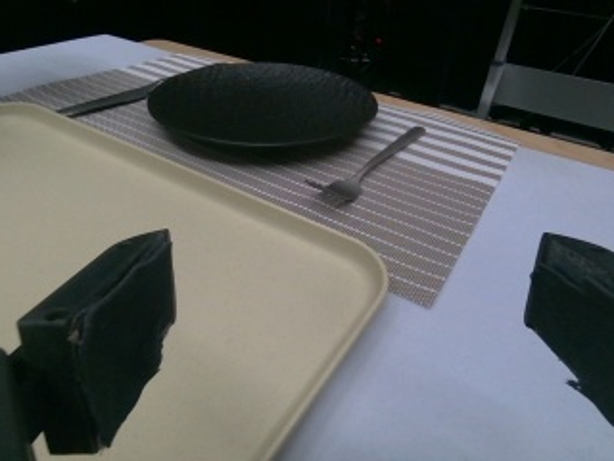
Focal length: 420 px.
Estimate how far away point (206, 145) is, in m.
0.35
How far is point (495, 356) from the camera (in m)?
0.20
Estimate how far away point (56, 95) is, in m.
0.42
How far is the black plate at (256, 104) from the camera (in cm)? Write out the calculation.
Physical size ≈ 20.1 cm
Opposite edges: (148, 105), (375, 105)
Size in the image = 375 - 148 = 227 px
Distance from the camera = focal length * physical size / size in the image = 420 * 20.1 / 227 = 37.2 cm
